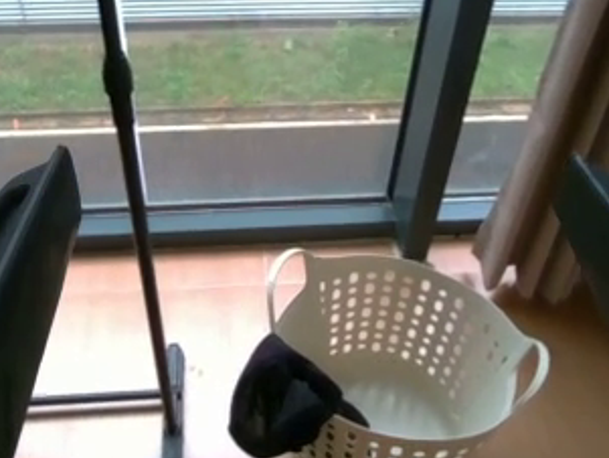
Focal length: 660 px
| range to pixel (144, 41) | 1.38 m. |
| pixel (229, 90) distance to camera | 1.52 m. |
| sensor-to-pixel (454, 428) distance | 1.28 m. |
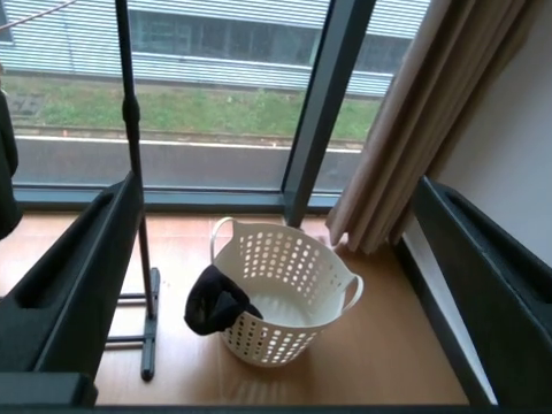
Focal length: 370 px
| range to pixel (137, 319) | 1.21 m. |
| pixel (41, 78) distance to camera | 1.20 m. |
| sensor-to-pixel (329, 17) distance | 1.30 m. |
